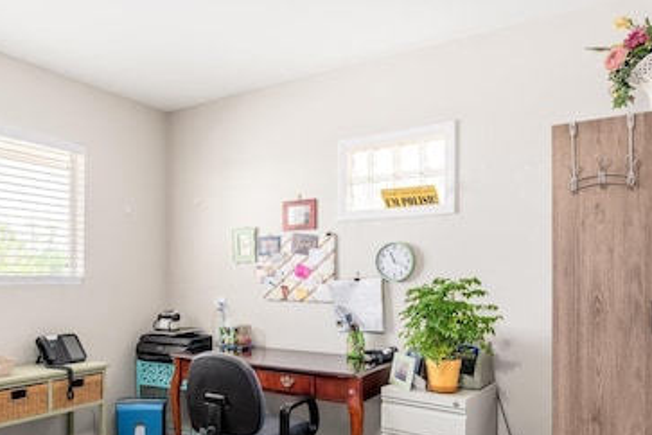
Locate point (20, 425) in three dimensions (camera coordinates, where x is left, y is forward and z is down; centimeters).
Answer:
(186, 305, 126)

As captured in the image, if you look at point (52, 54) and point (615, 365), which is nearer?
point (615, 365)

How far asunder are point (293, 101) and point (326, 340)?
1629mm

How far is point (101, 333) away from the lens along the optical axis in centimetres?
367

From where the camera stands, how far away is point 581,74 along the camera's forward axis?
3.08 meters

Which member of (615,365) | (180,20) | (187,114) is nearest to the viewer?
(615,365)

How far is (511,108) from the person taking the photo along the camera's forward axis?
3.23m

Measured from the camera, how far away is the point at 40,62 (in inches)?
132

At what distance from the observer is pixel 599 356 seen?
245 cm

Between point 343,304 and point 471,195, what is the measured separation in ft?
3.27

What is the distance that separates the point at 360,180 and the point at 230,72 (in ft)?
3.62

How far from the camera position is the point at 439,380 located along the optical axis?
2.77 metres

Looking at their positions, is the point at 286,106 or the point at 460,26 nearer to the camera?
the point at 460,26

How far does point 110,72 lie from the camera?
3.58 meters

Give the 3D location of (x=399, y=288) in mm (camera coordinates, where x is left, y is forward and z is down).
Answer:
(-429, 3413, 438)

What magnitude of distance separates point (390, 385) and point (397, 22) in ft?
6.25

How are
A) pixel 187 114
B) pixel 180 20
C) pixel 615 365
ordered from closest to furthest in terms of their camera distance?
1. pixel 615 365
2. pixel 180 20
3. pixel 187 114

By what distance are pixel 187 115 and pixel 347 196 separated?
1.57 m

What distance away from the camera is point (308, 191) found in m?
3.78

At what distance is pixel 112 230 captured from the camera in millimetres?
3837

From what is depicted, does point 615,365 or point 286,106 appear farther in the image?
point 286,106

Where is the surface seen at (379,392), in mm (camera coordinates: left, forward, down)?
(-292, 3079, 983)

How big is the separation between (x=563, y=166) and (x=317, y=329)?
1768mm
